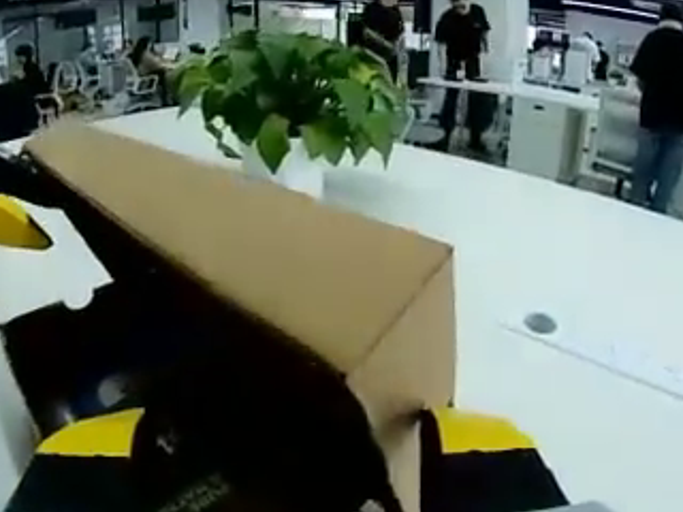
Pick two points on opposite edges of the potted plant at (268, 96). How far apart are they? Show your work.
True size ≈ 35.3 cm
Endpoints: (184, 65), (394, 144)
Size in the image = √((394 − 184)² + (144 − 65)²) = 224 px
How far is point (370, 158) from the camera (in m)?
1.048
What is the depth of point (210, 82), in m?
0.675
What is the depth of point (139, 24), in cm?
584.4
